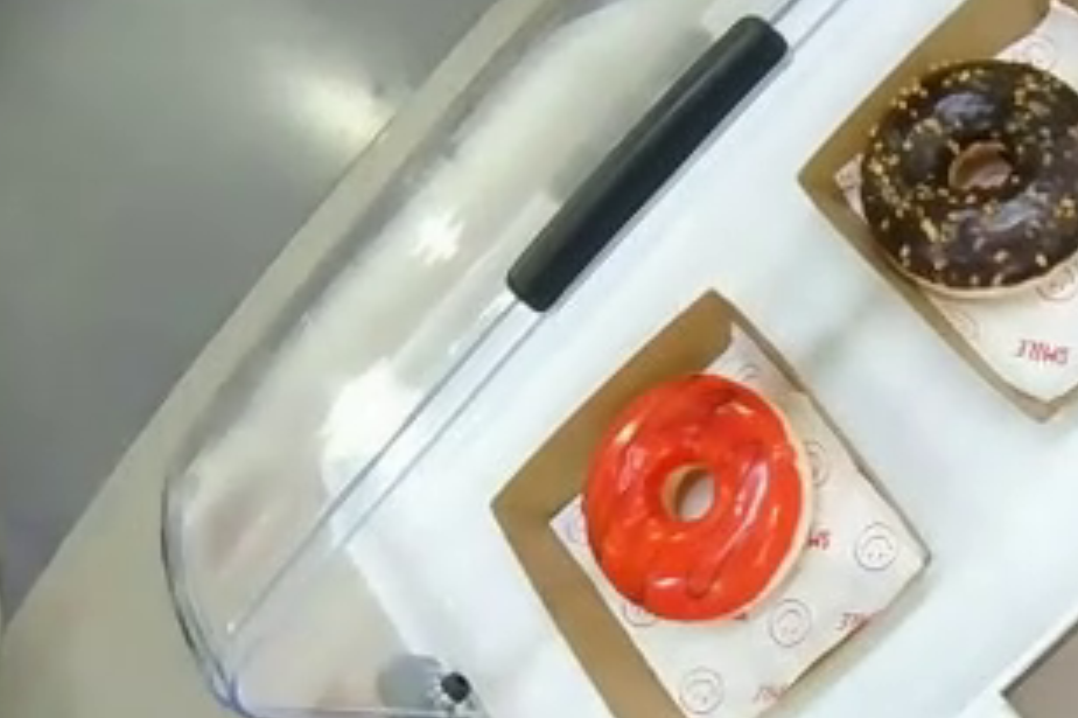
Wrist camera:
On the image's horizontal axis, does the red donut seen at column 684, row 558 fall left or right of the chocolate donut seen at column 988, row 159?
(1) right
(2) left
(2)
Is a finger opening of 5 inches wide enough for the red donut seen at column 684, row 558?
(1) Yes
(2) No
(1)
Using the chocolate donut seen at column 988, row 159 as the anchor, which vertical direction in the image is the red donut seen at column 684, row 558? Pick up or down.
(1) down
(2) up
(1)
